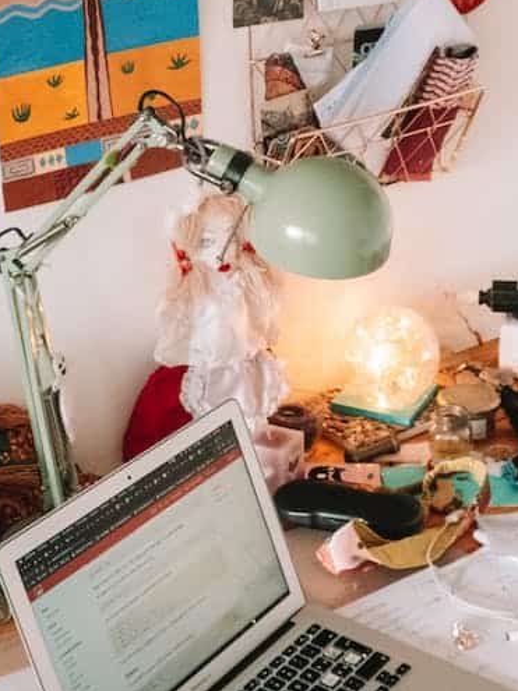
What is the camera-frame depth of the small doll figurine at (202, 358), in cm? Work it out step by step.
Opposite edges: (210, 191), (159, 441)
Actual size parallel to the image plane ~ 31.1 cm
Size in the image = sqrt((210 - 159)**2 + (441 - 191)**2) = 255 px
Focal length ~ 1300 px
Distance from the camera = focal length * actual size / size in the image = 1300 * 31.1 / 255 = 158.5 cm
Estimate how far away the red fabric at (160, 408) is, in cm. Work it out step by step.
Opposite edges: (163, 365), (129, 461)
Actual size parallel to the image plane ~ 12.6 cm
Size in the image = sqrt((163 - 129)**2 + (461 - 365)**2) = 102 px
Distance from the camera = focal length * actual size / size in the image = 1300 * 12.6 / 102 = 160.6 cm
